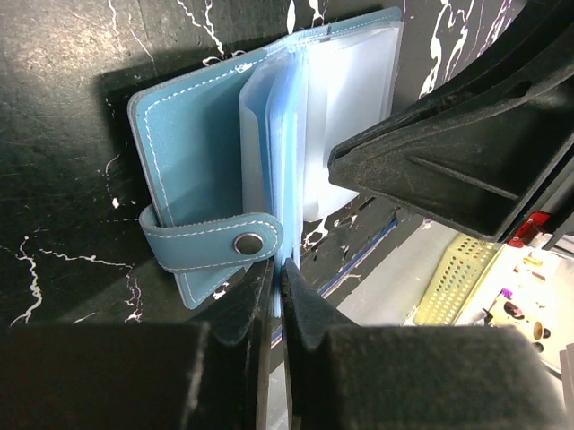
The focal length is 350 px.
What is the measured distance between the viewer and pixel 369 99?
0.19 metres

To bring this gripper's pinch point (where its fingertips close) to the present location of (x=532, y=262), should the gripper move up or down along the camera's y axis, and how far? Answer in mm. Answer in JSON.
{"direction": "down", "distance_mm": 369}

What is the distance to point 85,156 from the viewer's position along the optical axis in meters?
0.11

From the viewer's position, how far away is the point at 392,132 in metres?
0.15

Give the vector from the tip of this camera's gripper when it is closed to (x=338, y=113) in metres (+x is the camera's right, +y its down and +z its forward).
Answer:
(0.030, -0.069, 0.021)

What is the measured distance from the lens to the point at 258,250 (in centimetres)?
11.7

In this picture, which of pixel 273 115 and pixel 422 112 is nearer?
pixel 273 115

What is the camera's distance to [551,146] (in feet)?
0.43

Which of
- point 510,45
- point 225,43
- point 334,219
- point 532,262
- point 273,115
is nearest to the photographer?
point 273,115

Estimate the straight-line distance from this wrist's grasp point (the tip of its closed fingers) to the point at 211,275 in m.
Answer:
0.03

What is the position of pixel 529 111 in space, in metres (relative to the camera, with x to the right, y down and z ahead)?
(0.095, -0.040, 0.132)

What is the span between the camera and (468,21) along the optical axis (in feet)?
0.88

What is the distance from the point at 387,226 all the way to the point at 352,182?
22.0cm

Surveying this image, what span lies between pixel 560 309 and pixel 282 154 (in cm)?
342.5

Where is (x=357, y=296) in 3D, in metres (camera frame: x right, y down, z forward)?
(0.089, 0.092, 0.410)

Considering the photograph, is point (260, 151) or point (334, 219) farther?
point (334, 219)

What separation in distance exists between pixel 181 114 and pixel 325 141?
0.08 meters

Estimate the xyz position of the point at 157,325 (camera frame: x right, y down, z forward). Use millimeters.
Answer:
(-12, 10, 34)

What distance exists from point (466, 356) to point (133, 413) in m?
0.03

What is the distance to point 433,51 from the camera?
0.25 m

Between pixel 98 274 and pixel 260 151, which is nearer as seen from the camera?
pixel 260 151

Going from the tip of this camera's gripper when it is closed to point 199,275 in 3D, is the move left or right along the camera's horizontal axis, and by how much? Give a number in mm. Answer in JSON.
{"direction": "left", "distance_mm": 34}

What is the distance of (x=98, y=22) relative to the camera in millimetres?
93

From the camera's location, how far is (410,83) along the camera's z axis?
0.807 ft

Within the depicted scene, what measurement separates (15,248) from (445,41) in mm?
286

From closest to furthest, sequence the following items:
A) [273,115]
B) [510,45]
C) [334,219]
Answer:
[273,115] < [510,45] < [334,219]

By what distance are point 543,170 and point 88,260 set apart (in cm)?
17.3
